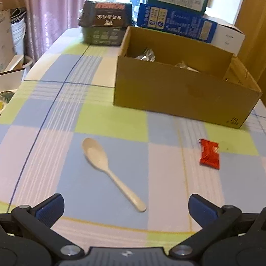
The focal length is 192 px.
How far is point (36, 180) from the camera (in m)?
0.295
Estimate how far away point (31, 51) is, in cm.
143.9
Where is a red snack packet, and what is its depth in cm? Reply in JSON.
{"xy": [209, 153], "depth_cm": 35.4}
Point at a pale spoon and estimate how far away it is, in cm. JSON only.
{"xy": [97, 157], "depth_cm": 32.6}
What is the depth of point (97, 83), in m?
0.478
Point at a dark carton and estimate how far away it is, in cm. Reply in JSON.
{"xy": [105, 19], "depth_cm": 53.1}
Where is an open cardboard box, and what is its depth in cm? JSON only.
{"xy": [181, 93], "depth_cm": 38.1}
